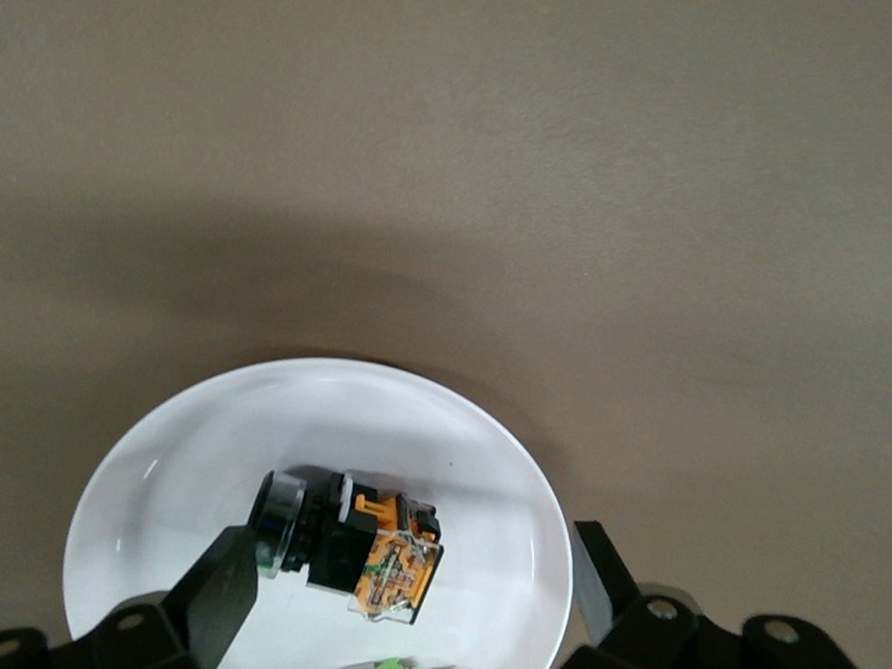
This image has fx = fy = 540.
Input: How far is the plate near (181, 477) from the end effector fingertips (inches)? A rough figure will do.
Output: 4
